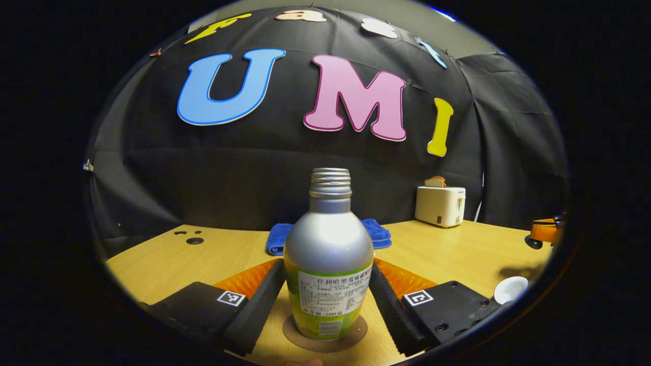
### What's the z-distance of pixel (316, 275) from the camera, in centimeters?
8.2 cm.

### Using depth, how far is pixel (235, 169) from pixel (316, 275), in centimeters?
40.9 cm.

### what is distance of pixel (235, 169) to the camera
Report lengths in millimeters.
394 mm.

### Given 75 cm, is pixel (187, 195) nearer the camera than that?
Yes.

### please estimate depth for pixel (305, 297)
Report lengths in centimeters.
8.5 cm.

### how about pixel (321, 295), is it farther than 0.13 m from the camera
No.

